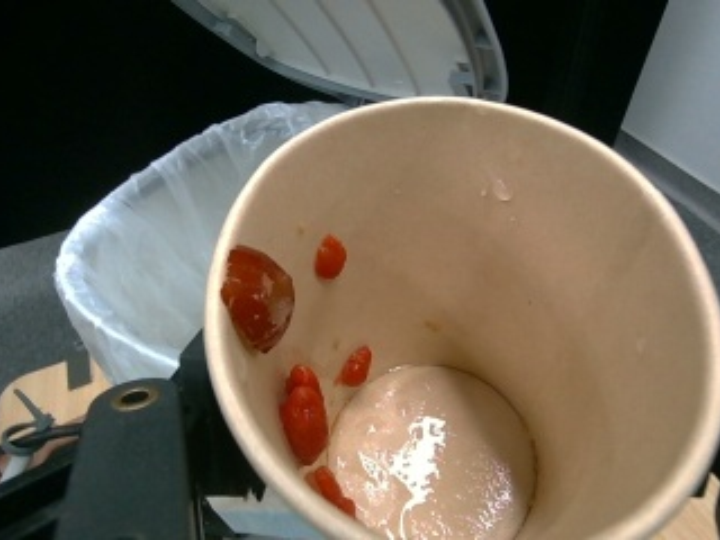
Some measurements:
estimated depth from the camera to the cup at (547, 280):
12.3 centimeters
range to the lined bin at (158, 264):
30.7 centimeters
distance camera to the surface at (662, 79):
145.2 centimeters
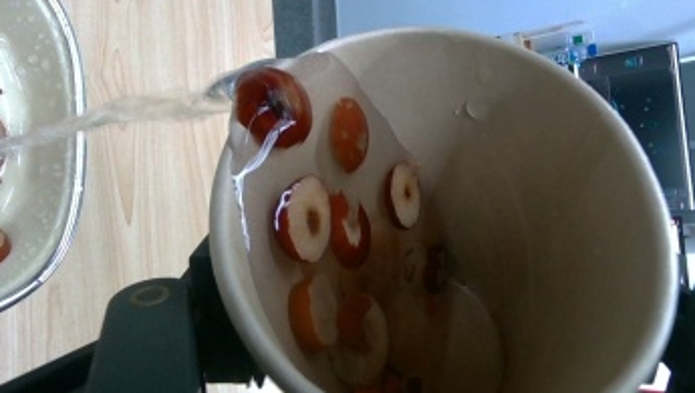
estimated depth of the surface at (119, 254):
33.5 centimeters
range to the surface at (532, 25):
130.2 centimeters
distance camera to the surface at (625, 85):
153.8 centimeters
